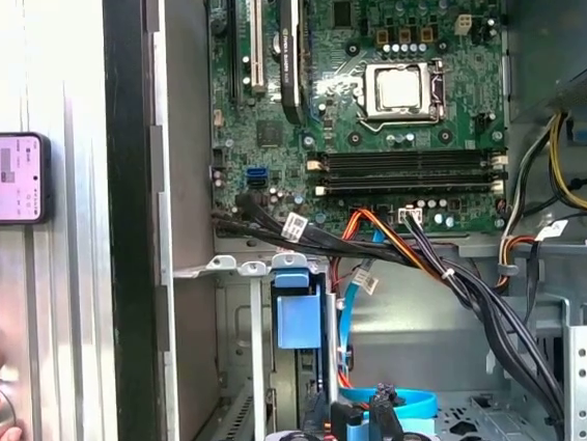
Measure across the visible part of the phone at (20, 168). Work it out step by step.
True span ~ 7.9 cm
Endpoints: (20, 133), (20, 223)
Span in pixels = 223 - 133 = 90 px
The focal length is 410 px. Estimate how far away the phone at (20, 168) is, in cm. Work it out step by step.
Depth = focal length * true span / span in pixels = 410 * 7.9 / 90 = 36.0 cm
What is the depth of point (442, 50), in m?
0.34
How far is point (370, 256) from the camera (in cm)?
29.5
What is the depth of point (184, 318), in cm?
27.9
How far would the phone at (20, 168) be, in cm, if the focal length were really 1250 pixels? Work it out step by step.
Depth = focal length * true span / span in pixels = 1250 * 7.9 / 90 = 109.7 cm
